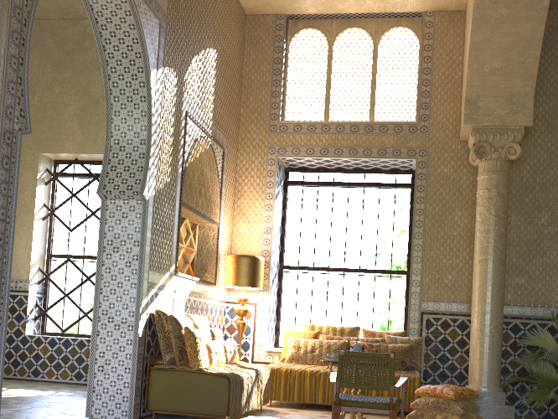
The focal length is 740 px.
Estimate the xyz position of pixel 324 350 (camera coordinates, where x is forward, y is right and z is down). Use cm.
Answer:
(1385, 87, 267)

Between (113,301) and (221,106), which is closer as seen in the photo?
(113,301)

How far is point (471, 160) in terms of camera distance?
1448 cm

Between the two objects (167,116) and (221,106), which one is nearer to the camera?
(167,116)

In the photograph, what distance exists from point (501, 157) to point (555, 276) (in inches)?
99.7

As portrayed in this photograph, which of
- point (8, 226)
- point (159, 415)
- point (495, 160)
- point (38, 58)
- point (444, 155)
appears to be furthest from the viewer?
point (38, 58)

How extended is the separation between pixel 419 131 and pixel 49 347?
29.3 ft

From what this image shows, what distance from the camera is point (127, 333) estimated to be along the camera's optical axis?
10.2m

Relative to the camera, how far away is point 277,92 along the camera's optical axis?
51.7 feet

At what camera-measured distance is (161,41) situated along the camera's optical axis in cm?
1105

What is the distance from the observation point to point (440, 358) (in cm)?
1423

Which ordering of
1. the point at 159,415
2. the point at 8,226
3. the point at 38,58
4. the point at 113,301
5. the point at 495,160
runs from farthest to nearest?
the point at 38,58 → the point at 495,160 → the point at 159,415 → the point at 113,301 → the point at 8,226

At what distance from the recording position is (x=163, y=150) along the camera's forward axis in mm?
11227

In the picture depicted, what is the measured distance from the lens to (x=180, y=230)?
42.1 ft

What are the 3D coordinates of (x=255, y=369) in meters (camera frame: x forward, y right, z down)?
(11.94, -0.39, 2.62)

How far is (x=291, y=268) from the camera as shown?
52.6ft

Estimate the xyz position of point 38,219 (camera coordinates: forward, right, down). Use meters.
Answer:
(16.46, -5.31, 0.22)

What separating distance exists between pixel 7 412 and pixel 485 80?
32.1 ft

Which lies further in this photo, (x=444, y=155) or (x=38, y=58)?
(x=38, y=58)

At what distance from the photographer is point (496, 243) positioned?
13.5m

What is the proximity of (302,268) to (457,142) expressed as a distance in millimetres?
4092

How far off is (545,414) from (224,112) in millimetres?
8386

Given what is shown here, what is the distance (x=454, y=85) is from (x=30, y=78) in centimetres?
916
